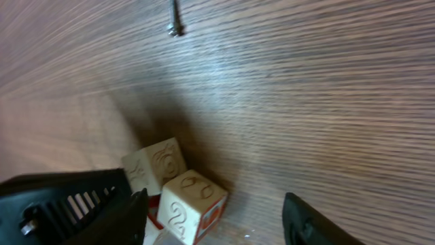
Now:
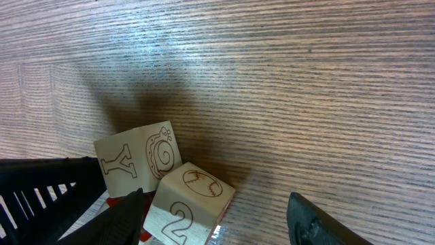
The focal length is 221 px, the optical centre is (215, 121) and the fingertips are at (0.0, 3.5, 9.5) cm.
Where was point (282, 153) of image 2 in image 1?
[258, 162]
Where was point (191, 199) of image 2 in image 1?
[183, 201]
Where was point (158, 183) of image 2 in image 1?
[161, 188]
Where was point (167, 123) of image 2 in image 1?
[172, 139]
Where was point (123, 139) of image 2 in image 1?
[138, 155]
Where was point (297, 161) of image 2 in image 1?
[271, 169]
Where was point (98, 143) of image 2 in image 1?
[124, 158]
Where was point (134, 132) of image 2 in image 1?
[144, 151]
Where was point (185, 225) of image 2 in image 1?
[182, 219]
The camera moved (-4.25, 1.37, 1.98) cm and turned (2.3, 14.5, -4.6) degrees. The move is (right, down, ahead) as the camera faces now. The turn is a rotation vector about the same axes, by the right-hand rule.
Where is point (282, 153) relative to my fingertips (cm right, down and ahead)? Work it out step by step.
Same point in image 1: (258, 162)
Lens distortion: small
Without the rotation = (258, 162) rotated by (-2.3, -14.5, 4.6) degrees = (198, 172)
Disparity in x = 198 - 282 = -84 px
Pixels from centre = 198 - 215 = -17 px
Depth = (focal length * move right - pixels from centre * move ahead) / disparity = (221 * (-4.25) - (-17) * 1.98) / (-84) = (-939.25 - (-33.66)) / (-84) = -905.59 / (-84) = 10.8 cm
Right of the camera = (x - centre x) * depth / focal length = (282 - 215) * 10.8 / 221 = 3.3 cm
Down from the camera = (y - centre y) * depth / focal length = (153 - 121) * 10.8 / 221 = 1.6 cm
From the fingertips = (right, down, depth) - fingertips = (3.3, 1.6, 10.8) - (0.0, 3.5, 9.5) = (3.3, -1.9, 1.3) cm
Between the fingers? no
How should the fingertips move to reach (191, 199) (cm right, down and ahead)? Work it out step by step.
Same point in image 1: (183, 201)
Lens distortion: small
Without the rotation = (183, 201) rotated by (-2.3, -14.5, 4.6) degrees = (114, 212)
Disparity in x = 114 - 191 = -77 px
Pixels from centre = 114 - 215 = -101 px
Depth = (focal length * move right - pixels from centre * move ahead) / disparity = (221 * (-4.25) - (-101) * 1.98) / (-77) = (-939.25 - (-199.98)) / (-77) = -739.27 / (-77) = 9.6 cm
Right of the camera = (x - centre x) * depth / focal length = (191 - 215) * 9.6 / 221 = -1.0 cm
Down from the camera = (y - centre y) * depth / focal length = (199 - 121) * 9.6 / 221 = 3.4 cm
From the fingertips = (right, down, depth) - fingertips = (-1.0, 3.4, 9.6) - (0.0, 3.5, 9.5) = (-1.0, -0.1, 0.1) cm
Between the fingers? yes
